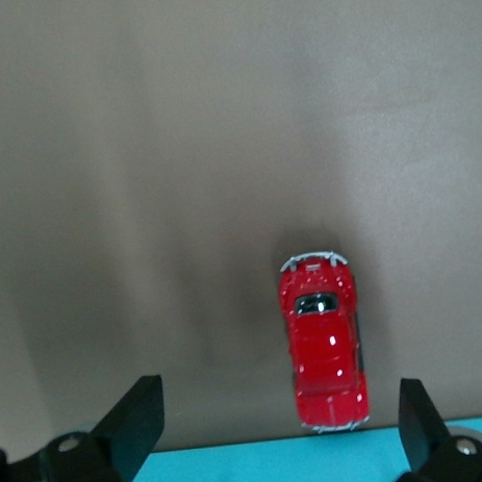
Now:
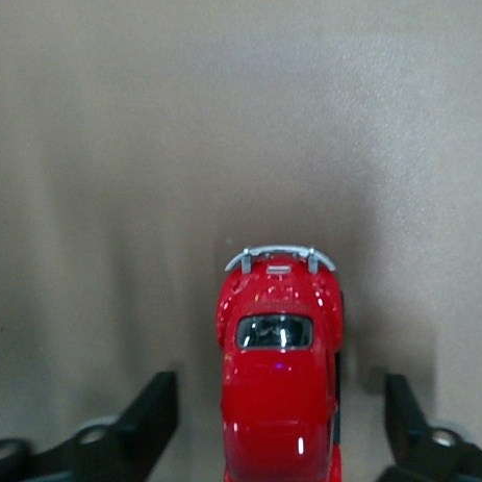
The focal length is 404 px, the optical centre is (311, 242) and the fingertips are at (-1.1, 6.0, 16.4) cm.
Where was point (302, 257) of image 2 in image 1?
[326, 258]
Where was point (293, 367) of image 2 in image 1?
[329, 321]
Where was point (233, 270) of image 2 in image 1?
[285, 270]
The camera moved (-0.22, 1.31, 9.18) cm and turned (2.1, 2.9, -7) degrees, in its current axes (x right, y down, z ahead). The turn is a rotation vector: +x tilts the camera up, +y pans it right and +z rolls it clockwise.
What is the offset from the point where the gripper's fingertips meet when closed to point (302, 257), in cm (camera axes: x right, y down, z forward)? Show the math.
In image 1: (326, 258)
Lens distortion: small
Without the rotation = (326, 258) rotated by (-2.1, -2.9, 7) degrees = (303, 273)
Shift in y = 273 - 257 = 16 px
Pixels from centre = 273 - 242 = 31 px
Depth = (focal length × move down - pixels from centre × move ahead) / shift = (404 × 1.31 - 31 × 9.18) / 16 = (529.24 - 284.58) / 16 = 244.66 / 16 = 15.3 cm
Right of the camera = (x - centre x) × depth / focal length = (302 - 311) × 15.3 / 404 = -0.3 cm
Down from the camera = (y - centre y) × depth / focal length = (257 - 242) × 15.3 / 404 = 0.6 cm
Offset = (right, down, depth) - fingertips = (-0.3, 0.6, 15.3) - (-1.1, 6.0, 16.4) = (0.8, -5.4, -1.1) cm
Would closing now pinch that exact spot? no
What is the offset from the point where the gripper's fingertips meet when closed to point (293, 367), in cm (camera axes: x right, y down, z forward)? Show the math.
In image 1: (329, 321)
Lens distortion: small
Without the rotation = (329, 321) rotated by (-2.1, -2.9, 7) degrees = (298, 337)
Shift in y = 337 - 367 = -30 px
Pixels from centre = 337 - 242 = 95 px
Depth = (focal length × move down - pixels from centre × move ahead) / shift = (404 × 1.31 - 95 × 9.18) / (-30) = (529.24 - 872.1) / (-30) = -342.86 / (-30) = 11.4 cm
Right of the camera = (x - centre x) × depth / focal length = (293 - 311) × 11.4 / 404 = -0.5 cm
Down from the camera = (y - centre y) × depth / focal length = (367 - 242) × 11.4 / 404 = 3.5 cm
Offset = (right, down, depth) - fingertips = (-0.5, 3.5, 11.4) - (-1.1, 6.0, 16.4) = (0.6, -2.5, -5.0) cm
Would closing now pinch that exact spot? no
